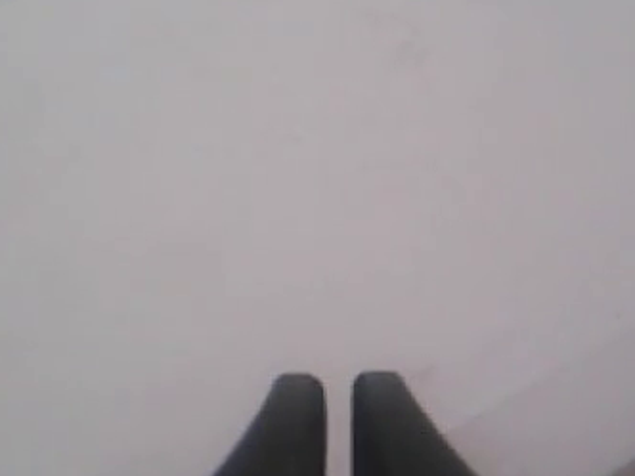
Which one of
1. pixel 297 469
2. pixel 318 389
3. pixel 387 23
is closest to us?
pixel 297 469

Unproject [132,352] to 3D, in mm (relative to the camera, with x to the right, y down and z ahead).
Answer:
(-35, 22, 181)

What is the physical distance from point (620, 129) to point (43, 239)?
0.128m

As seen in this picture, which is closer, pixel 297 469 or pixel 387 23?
pixel 297 469

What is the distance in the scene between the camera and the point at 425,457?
0.297 ft

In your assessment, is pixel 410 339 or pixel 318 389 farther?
pixel 410 339

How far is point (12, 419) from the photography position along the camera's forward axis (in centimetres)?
17.4

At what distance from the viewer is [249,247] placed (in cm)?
19.6

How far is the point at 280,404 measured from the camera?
0.339ft

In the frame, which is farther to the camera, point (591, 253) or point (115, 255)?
point (115, 255)

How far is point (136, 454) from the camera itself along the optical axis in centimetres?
16.3

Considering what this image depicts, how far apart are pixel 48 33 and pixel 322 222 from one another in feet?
0.413

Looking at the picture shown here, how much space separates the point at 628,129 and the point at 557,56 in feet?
0.109

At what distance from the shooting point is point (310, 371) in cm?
16.9

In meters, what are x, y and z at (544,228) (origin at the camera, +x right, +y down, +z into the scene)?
(0.044, -0.002, 0.183)

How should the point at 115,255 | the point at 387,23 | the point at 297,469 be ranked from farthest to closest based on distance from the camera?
the point at 387,23 > the point at 115,255 > the point at 297,469

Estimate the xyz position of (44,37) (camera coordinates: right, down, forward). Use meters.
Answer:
(-0.079, -0.059, 0.277)

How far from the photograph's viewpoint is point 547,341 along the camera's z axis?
163 millimetres

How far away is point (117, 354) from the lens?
18.1cm

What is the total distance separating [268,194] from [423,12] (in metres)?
0.077

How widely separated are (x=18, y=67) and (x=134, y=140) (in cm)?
5.7

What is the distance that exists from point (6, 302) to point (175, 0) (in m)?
0.120

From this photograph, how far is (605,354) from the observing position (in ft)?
0.507
